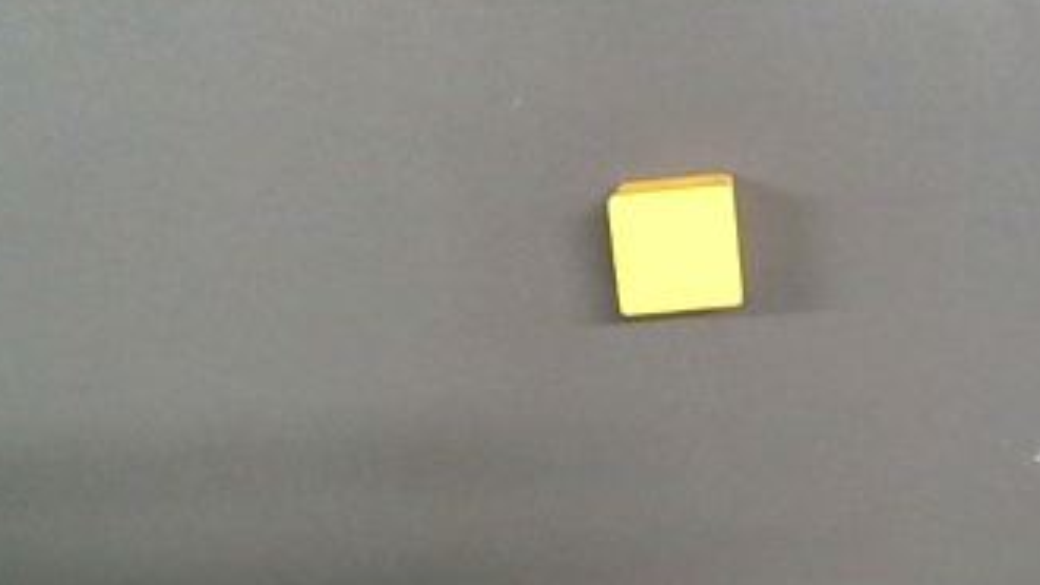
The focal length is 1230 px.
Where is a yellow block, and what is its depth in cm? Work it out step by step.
Pixel: (674, 235)
Edges: (669, 178), (682, 310)
Size in the image = √((682 - 669)² + (310 - 178)²) = 133 px
True size ≈ 5.4 cm
Depth = focal length · true size / size in the image = 1230 · 5.4 / 133 = 49.9 cm
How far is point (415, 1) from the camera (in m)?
0.53
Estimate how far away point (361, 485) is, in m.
0.58
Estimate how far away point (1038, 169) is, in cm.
53.3
